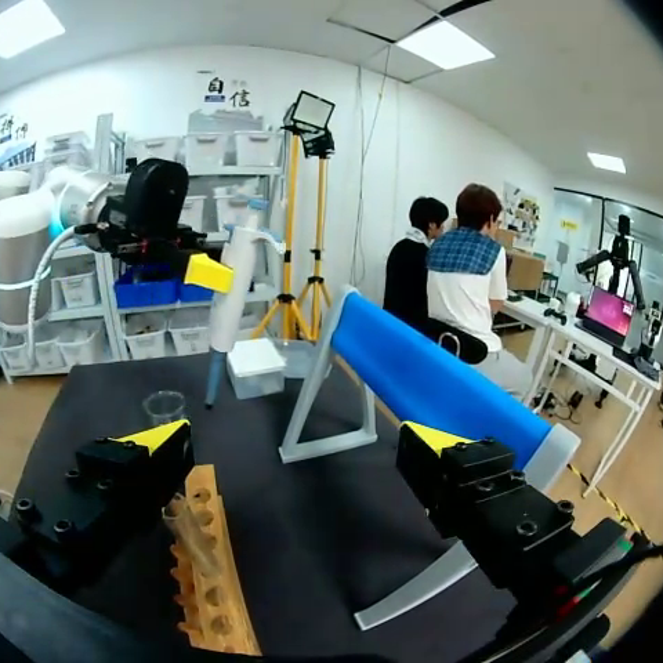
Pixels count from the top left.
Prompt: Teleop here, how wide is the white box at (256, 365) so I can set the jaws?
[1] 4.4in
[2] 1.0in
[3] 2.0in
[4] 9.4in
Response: 1

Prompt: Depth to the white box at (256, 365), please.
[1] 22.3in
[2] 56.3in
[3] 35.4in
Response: 1

